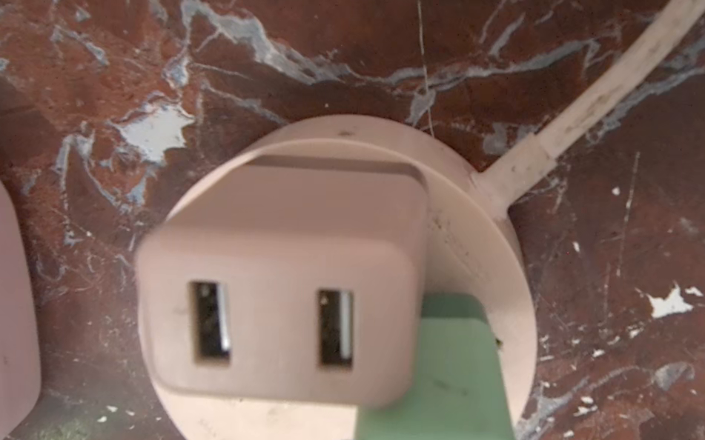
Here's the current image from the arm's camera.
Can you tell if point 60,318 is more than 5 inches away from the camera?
yes
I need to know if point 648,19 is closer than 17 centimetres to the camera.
yes
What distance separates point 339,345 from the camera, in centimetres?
7.8 centimetres
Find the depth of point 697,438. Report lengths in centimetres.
15.2 centimetres
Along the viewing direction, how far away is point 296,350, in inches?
3.0 inches
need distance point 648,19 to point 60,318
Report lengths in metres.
0.195 metres
